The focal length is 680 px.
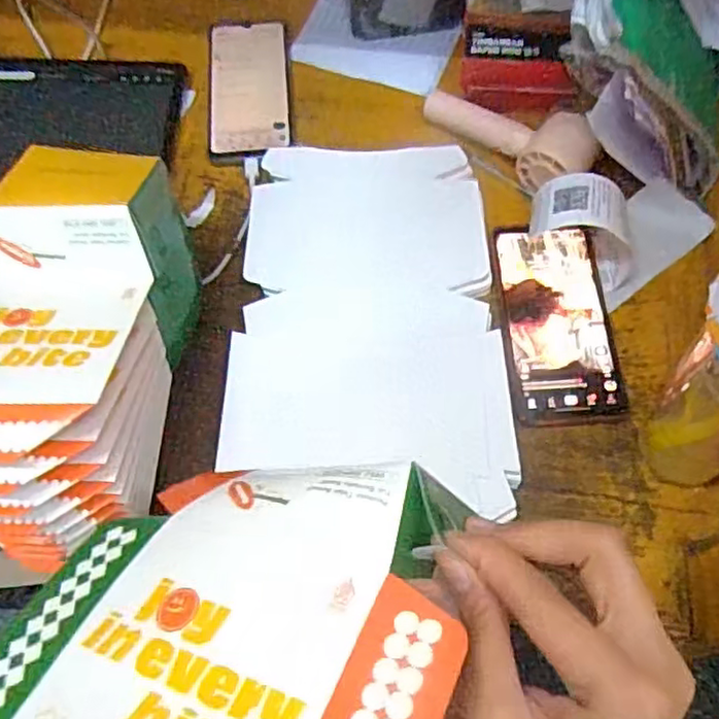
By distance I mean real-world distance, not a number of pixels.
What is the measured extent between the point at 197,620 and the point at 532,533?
0.416 feet

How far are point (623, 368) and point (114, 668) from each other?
0.398 meters

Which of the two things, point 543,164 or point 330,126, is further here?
point 330,126

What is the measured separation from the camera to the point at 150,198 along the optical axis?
1.449 ft

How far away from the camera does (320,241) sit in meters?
0.545

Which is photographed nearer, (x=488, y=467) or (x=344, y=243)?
(x=488, y=467)

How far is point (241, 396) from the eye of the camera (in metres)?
0.491

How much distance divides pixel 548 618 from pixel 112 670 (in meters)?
0.154

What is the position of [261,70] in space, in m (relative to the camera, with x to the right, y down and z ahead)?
(-0.091, -0.266, 0.628)

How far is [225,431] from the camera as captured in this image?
47.9cm

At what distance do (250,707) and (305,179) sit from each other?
434mm

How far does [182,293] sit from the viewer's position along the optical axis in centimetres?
47.9

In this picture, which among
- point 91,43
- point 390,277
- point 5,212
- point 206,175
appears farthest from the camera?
point 91,43

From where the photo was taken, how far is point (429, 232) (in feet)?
1.793

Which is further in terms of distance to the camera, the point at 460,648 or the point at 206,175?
the point at 206,175

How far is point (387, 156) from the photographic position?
0.580 metres

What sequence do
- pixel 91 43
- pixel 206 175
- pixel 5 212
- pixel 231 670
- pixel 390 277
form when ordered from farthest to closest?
1. pixel 91 43
2. pixel 206 175
3. pixel 390 277
4. pixel 5 212
5. pixel 231 670

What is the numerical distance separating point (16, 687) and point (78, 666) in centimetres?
2.8

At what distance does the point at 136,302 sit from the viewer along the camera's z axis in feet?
1.362

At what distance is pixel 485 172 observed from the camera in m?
0.573

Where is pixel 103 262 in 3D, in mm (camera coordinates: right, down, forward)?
(-158, -60, 422)

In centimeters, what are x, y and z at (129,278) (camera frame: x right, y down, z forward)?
(-14.3, -5.0, 42.5)

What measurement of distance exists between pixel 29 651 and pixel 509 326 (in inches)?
14.62
